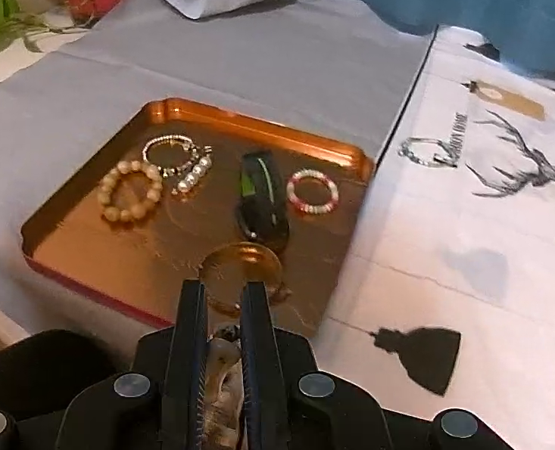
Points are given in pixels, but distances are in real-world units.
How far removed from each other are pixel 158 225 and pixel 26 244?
11.5 centimetres

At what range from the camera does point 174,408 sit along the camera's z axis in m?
0.075

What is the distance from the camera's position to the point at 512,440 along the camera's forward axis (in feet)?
0.880

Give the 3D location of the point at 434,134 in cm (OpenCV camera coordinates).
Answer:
(18.6, -10.2, 52.0)

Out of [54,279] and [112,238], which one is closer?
[54,279]

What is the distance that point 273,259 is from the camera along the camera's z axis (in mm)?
364

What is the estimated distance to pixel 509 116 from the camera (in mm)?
568

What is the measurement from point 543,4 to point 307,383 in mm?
720

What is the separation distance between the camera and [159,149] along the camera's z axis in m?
0.462

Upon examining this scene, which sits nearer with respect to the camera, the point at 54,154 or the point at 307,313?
the point at 307,313

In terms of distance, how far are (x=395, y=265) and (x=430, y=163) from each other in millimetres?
155

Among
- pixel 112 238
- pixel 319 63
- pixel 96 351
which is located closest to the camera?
pixel 96 351

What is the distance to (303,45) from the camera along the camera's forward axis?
66.3cm

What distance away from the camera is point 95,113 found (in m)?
0.501

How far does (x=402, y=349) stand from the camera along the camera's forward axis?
321 millimetres

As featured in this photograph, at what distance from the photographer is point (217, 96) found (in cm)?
54.4

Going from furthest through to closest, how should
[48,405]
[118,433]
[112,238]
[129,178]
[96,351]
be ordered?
[129,178] → [112,238] → [96,351] → [48,405] → [118,433]

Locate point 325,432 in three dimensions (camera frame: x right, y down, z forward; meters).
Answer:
(0.009, 0.035, 0.072)

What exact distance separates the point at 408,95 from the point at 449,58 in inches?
6.84

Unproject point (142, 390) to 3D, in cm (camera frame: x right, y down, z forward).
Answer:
(-2.3, 3.0, 7.6)

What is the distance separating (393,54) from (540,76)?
0.275 meters
